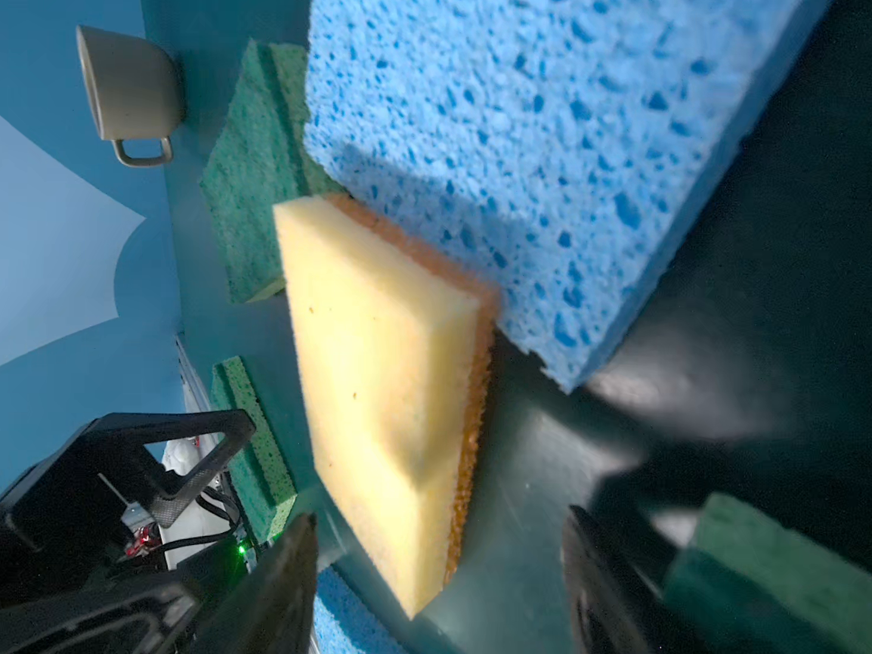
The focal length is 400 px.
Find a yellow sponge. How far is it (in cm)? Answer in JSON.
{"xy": [387, 394], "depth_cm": 9.6}
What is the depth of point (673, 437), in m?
0.078
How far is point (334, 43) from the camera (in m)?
0.113
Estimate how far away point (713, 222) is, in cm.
6.7
